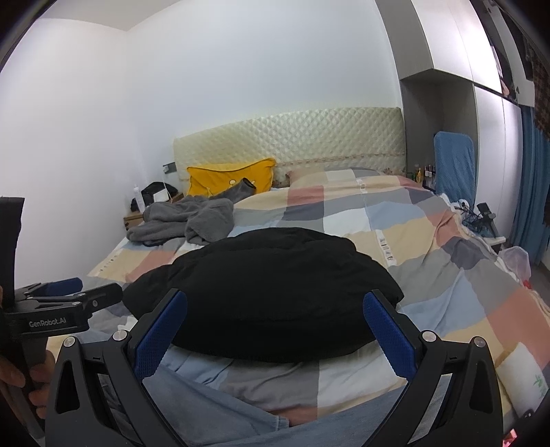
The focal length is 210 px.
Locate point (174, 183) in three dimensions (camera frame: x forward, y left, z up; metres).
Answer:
(1.742, 0.879, 0.413)

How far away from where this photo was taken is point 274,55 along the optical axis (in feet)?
3.85

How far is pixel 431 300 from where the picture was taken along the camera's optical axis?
36.5cm

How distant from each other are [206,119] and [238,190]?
2.401 feet

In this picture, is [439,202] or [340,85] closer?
[439,202]

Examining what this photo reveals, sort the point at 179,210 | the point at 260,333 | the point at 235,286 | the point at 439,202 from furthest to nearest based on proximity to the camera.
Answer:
the point at 179,210, the point at 439,202, the point at 235,286, the point at 260,333

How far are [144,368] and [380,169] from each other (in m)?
1.60

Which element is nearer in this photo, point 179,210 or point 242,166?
point 179,210

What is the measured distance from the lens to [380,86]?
1156 millimetres

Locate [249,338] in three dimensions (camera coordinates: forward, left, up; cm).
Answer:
(30.1, 3.6, -17.1)

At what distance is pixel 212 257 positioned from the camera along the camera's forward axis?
40.9 cm

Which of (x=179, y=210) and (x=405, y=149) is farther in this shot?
(x=405, y=149)

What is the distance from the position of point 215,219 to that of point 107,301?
2.506 ft

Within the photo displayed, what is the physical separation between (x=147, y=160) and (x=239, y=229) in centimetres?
143.5

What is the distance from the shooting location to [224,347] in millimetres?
311

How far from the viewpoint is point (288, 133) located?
4.441ft

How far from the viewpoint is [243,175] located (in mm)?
1364

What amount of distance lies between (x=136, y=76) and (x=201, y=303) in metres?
2.19

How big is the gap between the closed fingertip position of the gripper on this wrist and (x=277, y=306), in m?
0.20

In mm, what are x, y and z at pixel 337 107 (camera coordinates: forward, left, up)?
(1284, -470, 876)

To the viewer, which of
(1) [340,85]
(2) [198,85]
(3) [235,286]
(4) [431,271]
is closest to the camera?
(3) [235,286]

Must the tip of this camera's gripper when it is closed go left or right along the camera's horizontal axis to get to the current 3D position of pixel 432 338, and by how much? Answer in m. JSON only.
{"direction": "right", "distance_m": 0.067}

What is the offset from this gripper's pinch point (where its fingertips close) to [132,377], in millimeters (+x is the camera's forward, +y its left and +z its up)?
(-82, 49, -14)

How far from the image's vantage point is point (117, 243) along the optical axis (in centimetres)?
138.3

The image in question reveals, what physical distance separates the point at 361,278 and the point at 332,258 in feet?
0.23

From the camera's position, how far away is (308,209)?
95.9 centimetres

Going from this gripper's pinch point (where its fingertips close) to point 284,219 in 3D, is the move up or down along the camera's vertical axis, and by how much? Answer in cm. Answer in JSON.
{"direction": "up", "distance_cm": 8.0}
